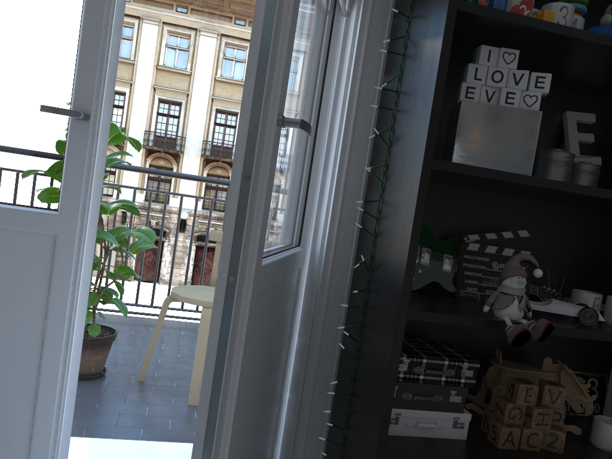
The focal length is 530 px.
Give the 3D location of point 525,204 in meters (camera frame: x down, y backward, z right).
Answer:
(-0.08, -1.45, 0.60)

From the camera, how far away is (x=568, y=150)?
1411 millimetres

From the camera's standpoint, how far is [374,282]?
1205 mm

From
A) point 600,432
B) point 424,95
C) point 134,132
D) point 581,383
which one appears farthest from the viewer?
point 134,132

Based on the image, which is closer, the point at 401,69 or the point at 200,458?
the point at 200,458

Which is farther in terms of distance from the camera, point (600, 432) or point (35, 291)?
point (35, 291)

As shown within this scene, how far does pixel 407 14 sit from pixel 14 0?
38.9 inches

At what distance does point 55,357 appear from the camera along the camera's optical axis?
142cm

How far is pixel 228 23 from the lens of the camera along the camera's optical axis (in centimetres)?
2285

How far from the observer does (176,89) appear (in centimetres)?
2265

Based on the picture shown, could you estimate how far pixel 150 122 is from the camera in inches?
891

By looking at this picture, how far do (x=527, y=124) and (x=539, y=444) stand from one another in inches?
28.4

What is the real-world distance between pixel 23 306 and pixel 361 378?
2.98ft

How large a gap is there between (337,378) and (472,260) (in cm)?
46

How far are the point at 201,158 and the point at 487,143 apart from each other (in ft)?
74.7

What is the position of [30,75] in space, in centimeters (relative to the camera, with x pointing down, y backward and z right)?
(-41, -137, -71)

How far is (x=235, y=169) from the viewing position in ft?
3.14

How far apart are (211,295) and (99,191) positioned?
109 cm

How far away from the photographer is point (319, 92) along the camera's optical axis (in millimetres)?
1400

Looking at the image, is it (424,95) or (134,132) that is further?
(134,132)

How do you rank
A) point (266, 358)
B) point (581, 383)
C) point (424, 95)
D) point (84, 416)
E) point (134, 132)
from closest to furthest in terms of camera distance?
point (424, 95)
point (266, 358)
point (581, 383)
point (84, 416)
point (134, 132)

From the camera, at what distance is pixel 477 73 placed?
1.11 m

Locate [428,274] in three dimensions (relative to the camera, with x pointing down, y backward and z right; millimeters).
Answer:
(101, -1330, 307)
